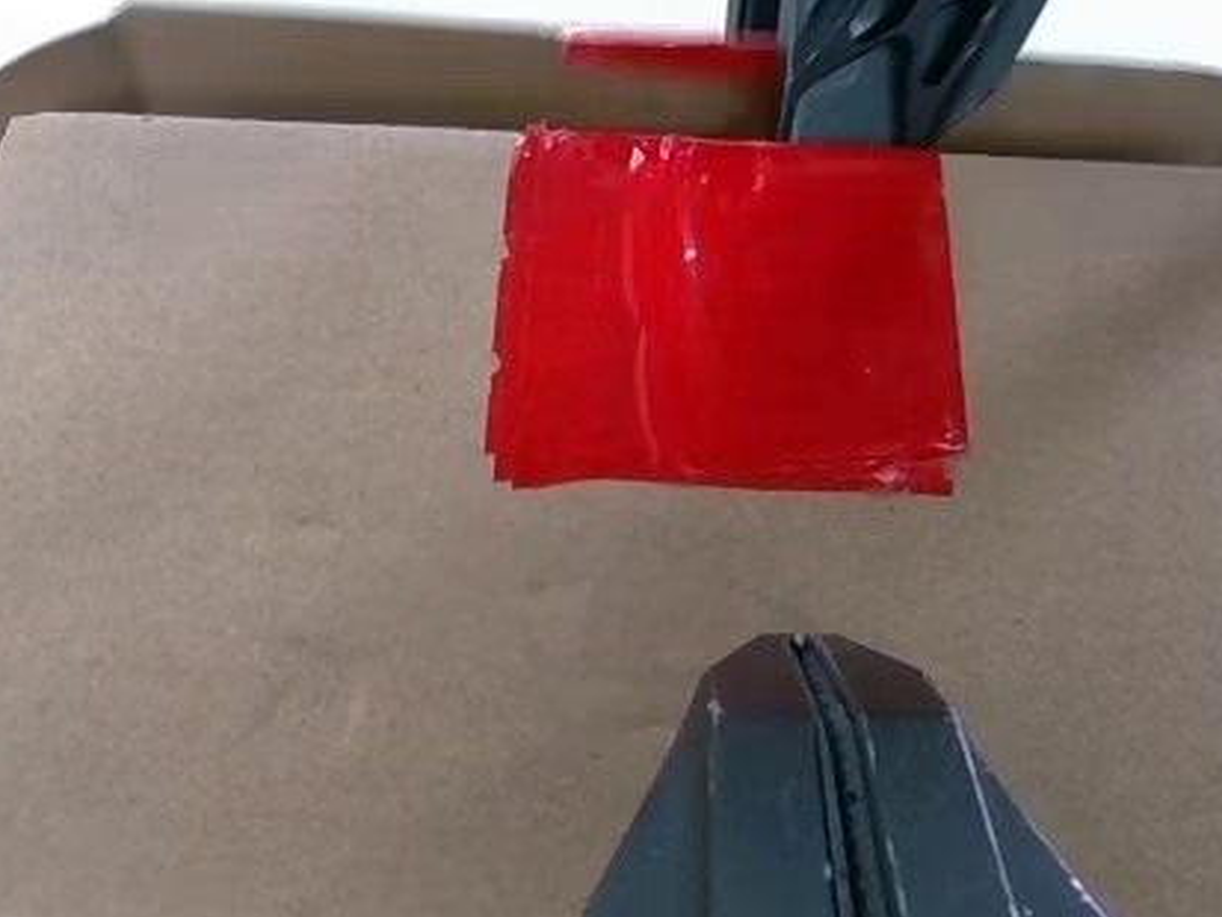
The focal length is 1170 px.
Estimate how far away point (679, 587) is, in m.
0.107
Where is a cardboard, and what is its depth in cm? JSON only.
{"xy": [190, 667], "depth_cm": 10.2}
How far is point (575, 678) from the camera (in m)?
0.102
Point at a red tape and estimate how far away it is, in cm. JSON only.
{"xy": [723, 312], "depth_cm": 11.8}
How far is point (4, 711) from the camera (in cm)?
10.0
